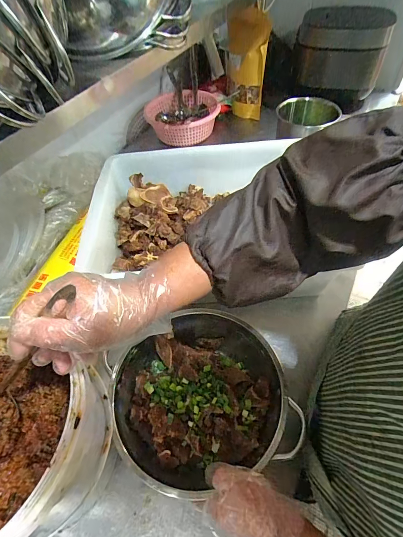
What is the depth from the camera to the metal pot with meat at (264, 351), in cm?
48.3
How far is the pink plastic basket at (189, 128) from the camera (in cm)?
103.7
